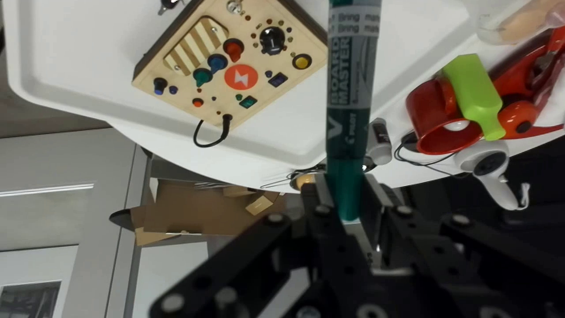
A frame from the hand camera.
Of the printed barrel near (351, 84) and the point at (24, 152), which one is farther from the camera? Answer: point at (24, 152)
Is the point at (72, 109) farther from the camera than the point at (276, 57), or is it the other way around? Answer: point at (72, 109)
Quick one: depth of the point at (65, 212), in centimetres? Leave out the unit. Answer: 227.4
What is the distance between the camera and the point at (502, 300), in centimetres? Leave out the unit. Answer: 7.6
